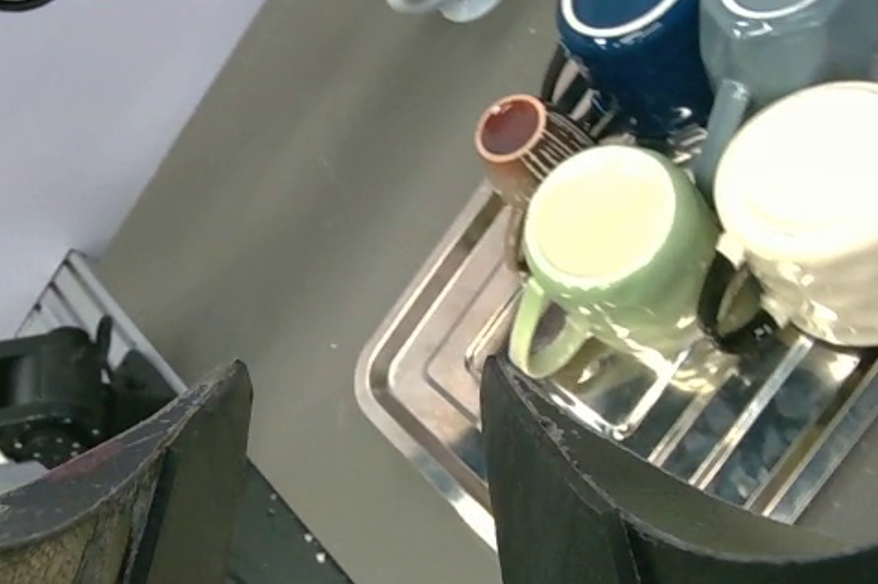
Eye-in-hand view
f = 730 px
### Please say distance from gripper finger tip until the cream mug at (845, 207).
About 0.220 m

### In this image, how far are the gripper's fingertips from the shiny steel tray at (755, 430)?
About 0.272 m

### What about the green mug at (618, 231), within 0.5 m of the jaw tips? (Y/N)
Y

